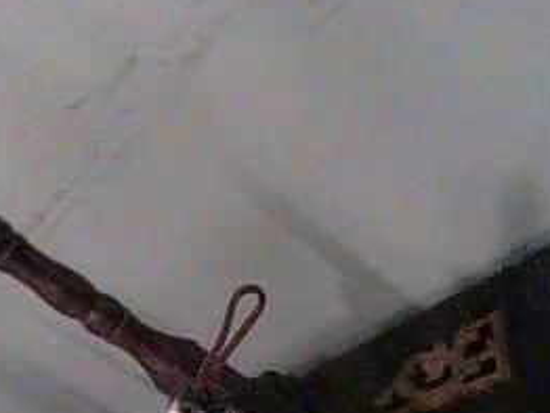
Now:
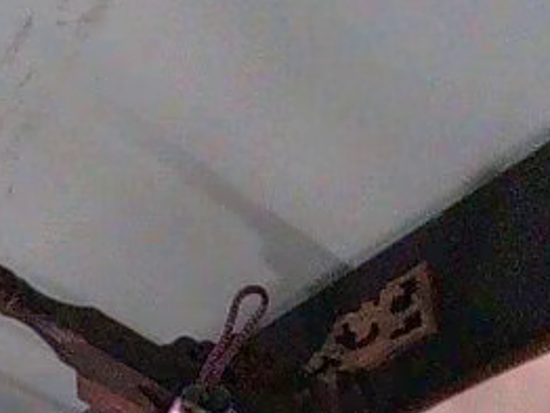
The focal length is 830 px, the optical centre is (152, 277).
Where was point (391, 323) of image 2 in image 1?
[464, 367]
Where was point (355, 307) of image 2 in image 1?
[428, 347]
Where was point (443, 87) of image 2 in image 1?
[531, 140]
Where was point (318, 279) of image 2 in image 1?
[390, 317]
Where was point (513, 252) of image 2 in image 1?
out of view
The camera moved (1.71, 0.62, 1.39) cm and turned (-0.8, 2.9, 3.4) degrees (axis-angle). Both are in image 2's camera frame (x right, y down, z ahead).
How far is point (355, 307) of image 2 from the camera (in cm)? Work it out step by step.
In image 1: (428, 347)
Lens distortion: small
Corrected for the turn = (428, 347) rotated by (0.8, -2.9, -3.4) degrees = (385, 319)
Disparity in x = 385 - 355 = 30 px
Pixels from centre = 385 - 152 = 233 px
Depth = (focal length × move right - pixels from centre × move ahead) / disparity = (830 × 1.71 - 233 × 1.39) / 30 = (1419.3 - 323.87) / 30 = 1095.43 / 30 = 36.5 cm
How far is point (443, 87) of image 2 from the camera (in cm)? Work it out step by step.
In image 1: (531, 140)
Lens distortion: small
Corrected for the turn = (531, 140) rotated by (0.8, -2.9, -3.4) degrees = (473, 110)
Disparity in x = 473 - 443 = 30 px
Pixels from centre = 473 - 152 = 321 px
Depth = (focal length × move right - pixels from centre × move ahead) / disparity = (830 × 1.71 - 321 × 1.39) / 30 = (1419.3 - 446.19) / 30 = 973.11 / 30 = 32.4 cm
